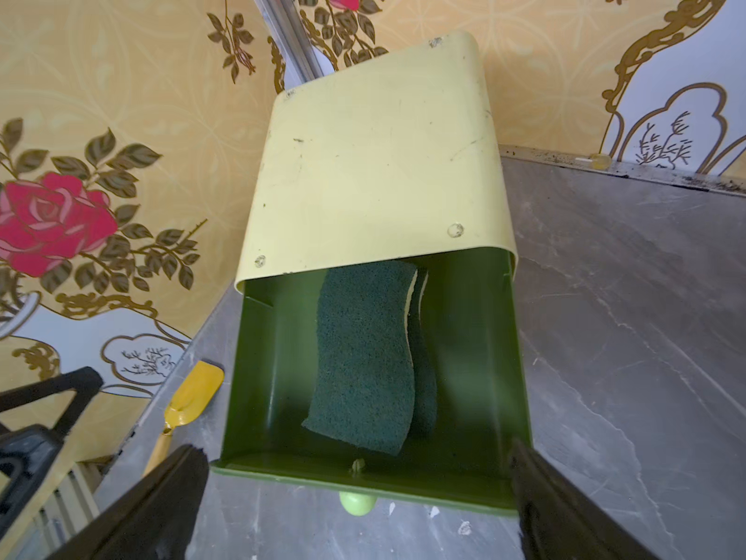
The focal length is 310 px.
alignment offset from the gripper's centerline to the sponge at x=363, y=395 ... Right: 1.0 cm, then down: 6.1 cm.
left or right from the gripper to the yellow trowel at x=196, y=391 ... Left.
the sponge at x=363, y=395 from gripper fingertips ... 10.6 cm.
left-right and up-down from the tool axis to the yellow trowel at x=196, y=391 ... Left: 22.4 cm, then down: 25.2 cm.
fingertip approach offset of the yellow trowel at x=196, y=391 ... 28.1 cm.
